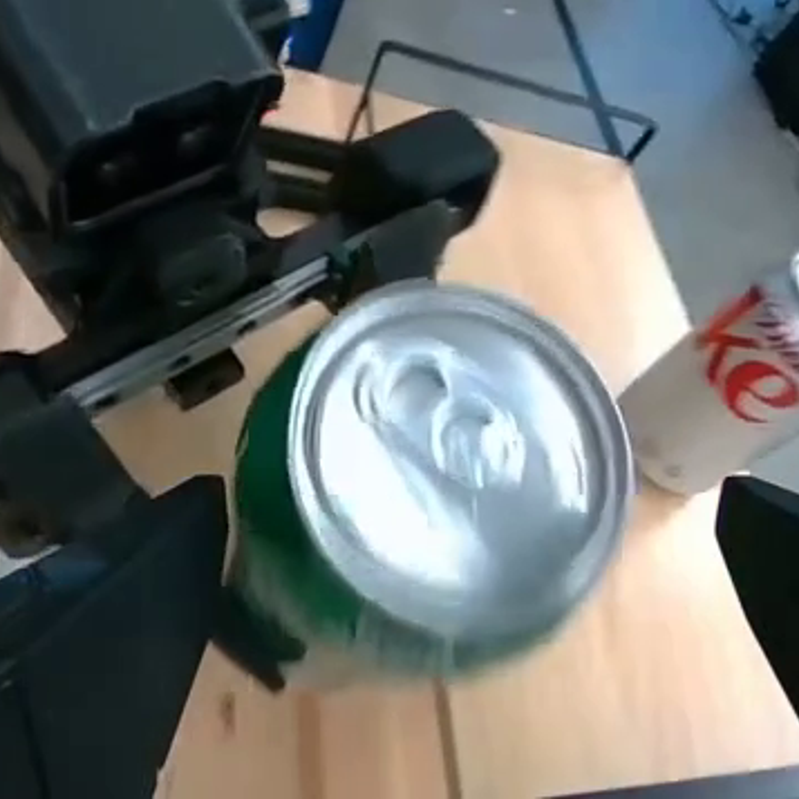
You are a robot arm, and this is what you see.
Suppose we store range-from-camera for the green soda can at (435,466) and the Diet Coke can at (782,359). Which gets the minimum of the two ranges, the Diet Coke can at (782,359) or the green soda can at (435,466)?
The green soda can
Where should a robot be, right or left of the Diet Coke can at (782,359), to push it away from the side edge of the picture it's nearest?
Right
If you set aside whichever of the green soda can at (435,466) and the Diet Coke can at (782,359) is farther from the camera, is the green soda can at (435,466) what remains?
Yes
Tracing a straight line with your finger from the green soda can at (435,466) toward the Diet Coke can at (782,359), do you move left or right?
Right
